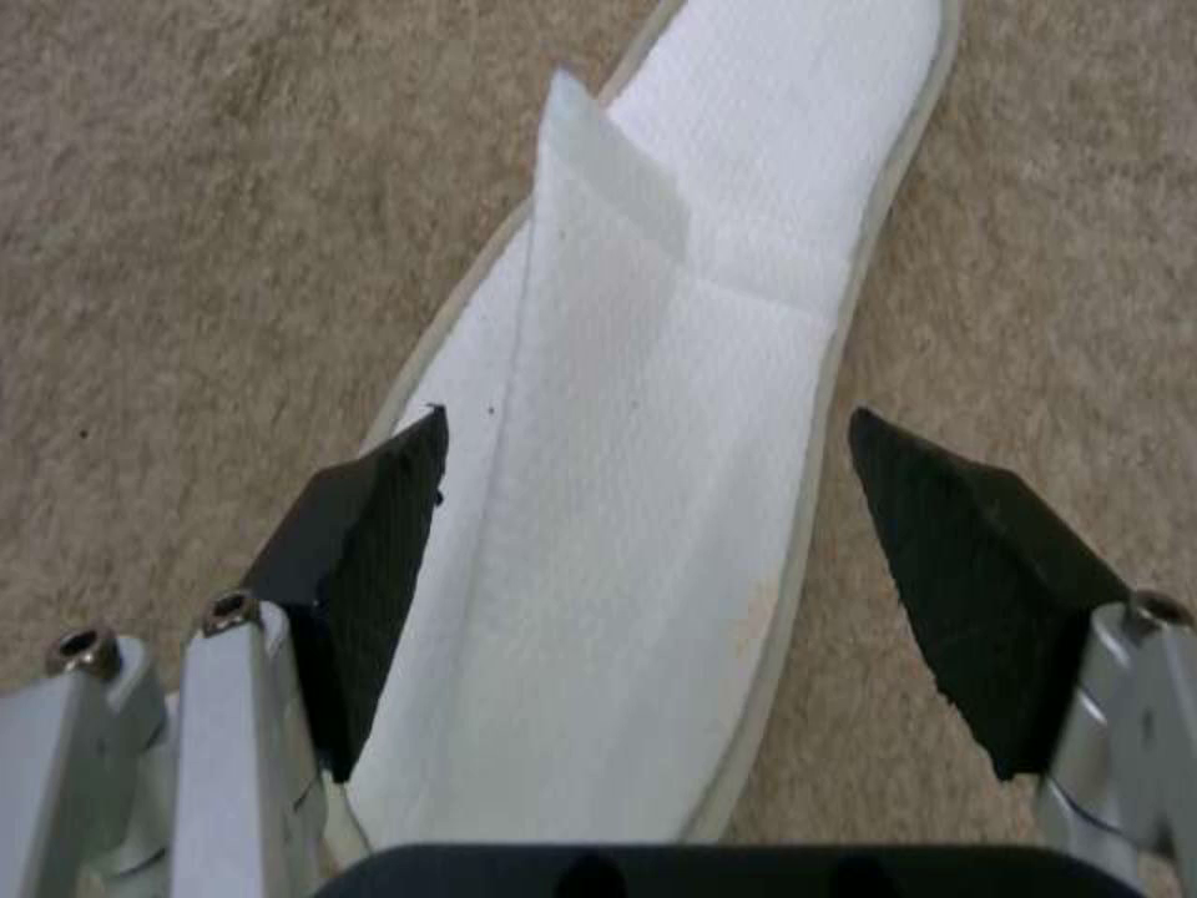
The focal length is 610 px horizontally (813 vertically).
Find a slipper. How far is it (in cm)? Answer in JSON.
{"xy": [629, 363], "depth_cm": 14.9}
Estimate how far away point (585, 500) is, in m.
0.14
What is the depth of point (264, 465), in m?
0.17
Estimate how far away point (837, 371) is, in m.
0.18
